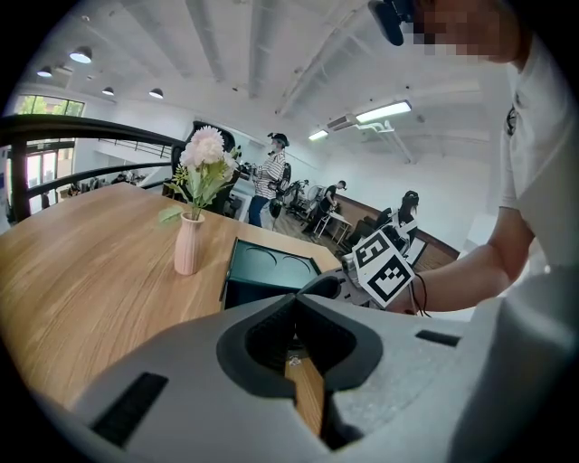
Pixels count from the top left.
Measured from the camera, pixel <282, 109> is 371 centimetres away.
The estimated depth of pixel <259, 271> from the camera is 28 centimetres.
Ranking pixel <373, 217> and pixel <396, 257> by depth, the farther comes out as pixel <373, 217>.
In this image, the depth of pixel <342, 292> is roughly 20 centimetres.
